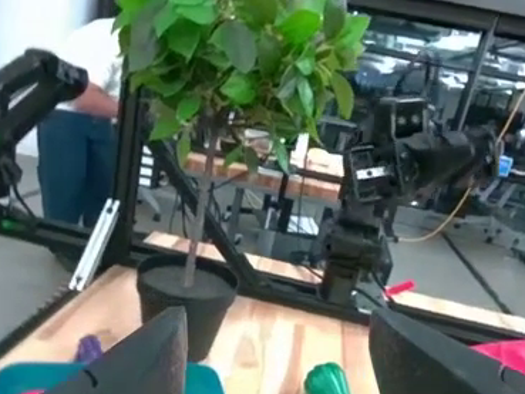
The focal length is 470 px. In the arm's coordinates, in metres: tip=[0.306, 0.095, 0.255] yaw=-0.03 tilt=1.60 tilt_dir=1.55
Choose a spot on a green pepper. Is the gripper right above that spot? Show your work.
Green pepper: pixel (325, 386)
Going straight down, the gripper lands: below the picture
Offset right in the picture ≈ 0.117 m
Offset up in the picture ≈ 0.327 m
Picture right, in the arm's axes = (cos(yaw), sin(yaw)) = (cos(-0.03), sin(-0.03)) = (1.000, -0.030)
Picture up, in the arm's axes = (-sin(yaw), cos(yaw)) = (0.030, 1.000)
Move = offset right · picture right + offset up · picture up = 0.117 · (1.000, -0.030) + 0.327 · (0.030, 1.000) = (0.127, 0.323) m
Target = tip + move = (0.306, 0.095) + (0.127, 0.323) = (0.433, 0.418) m
Distance to move = √(0.127² + 0.323²) = 0.347 m
Lined up (within 0.02 m)? 0.347 ≥ 0.02, so no
